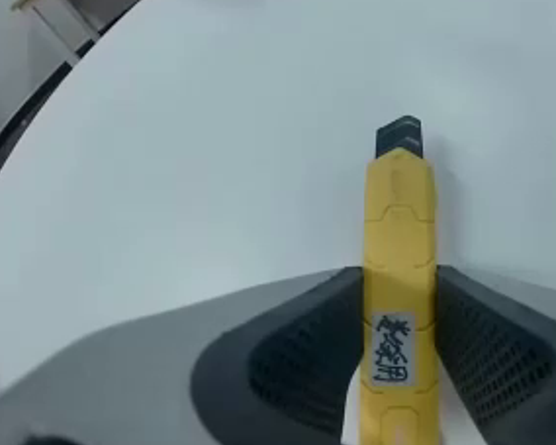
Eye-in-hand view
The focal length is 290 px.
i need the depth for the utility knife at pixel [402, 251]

Around 3.8 inches

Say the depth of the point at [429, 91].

Around 5.4 inches

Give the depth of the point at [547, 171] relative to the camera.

Around 4.0 inches

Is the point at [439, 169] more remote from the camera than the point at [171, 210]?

No

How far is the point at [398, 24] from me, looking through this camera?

Around 6.3 inches

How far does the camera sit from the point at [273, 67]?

Around 7.4 inches

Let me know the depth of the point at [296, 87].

Around 6.8 inches

